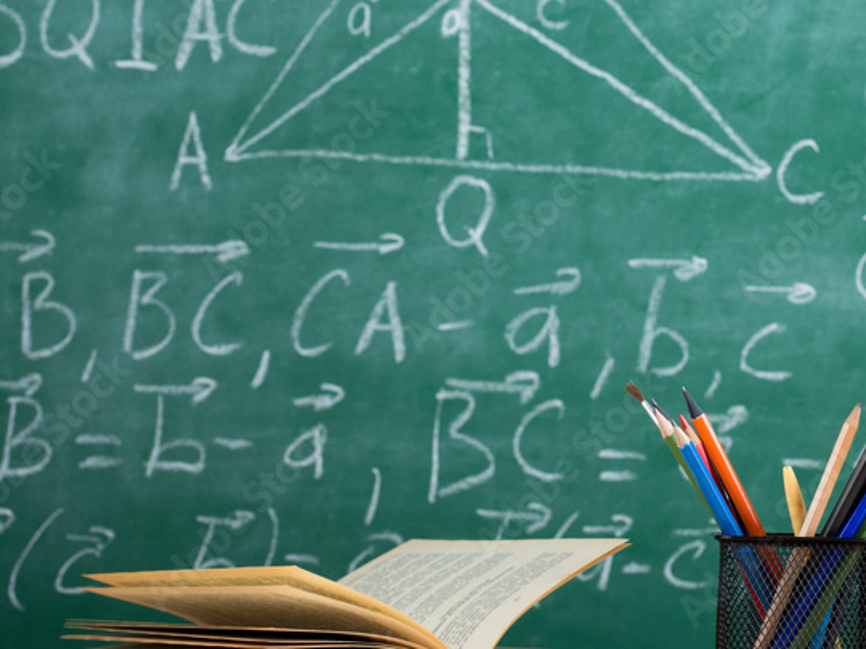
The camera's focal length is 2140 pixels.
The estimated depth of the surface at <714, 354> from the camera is 142.9cm.
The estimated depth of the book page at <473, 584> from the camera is 111.9cm.
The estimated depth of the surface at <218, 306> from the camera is 142.0cm.
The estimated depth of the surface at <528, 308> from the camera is 142.9cm.
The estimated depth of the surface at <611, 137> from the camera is 143.7cm.
